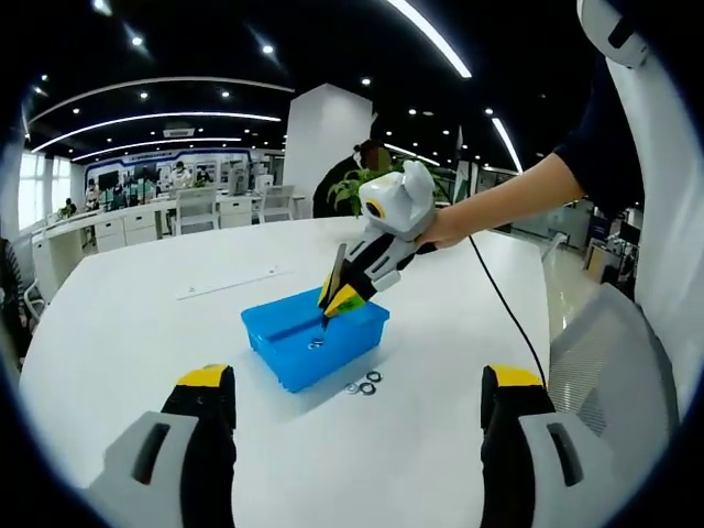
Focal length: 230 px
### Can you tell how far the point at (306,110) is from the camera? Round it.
3.0 m

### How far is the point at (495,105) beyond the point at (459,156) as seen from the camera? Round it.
0.7 m

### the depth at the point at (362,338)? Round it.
0.3 m

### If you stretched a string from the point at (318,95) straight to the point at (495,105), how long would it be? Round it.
2.9 m

